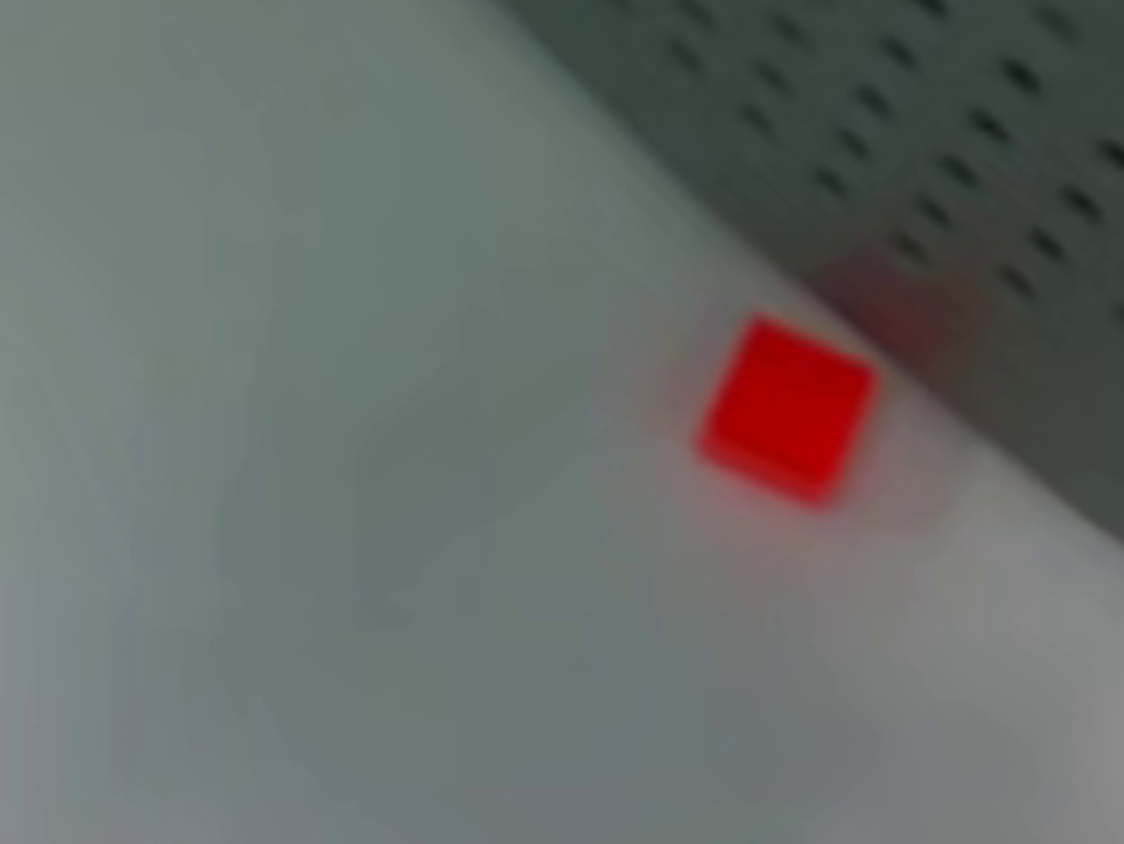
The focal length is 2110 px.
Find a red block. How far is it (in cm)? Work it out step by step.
Location: (793, 404)
Endpoints: (759, 478), (819, 344)
Apparent size = √((819 − 759)² + (478 − 344)²) = 147 px
Real size ≈ 1.8 cm
Distance from the camera = focal length × real size / apparent size = 2110 × 1.8 / 147 = 25.8 cm
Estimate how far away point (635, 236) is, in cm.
27.2
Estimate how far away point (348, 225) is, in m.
0.273
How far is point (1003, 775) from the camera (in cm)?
25.0
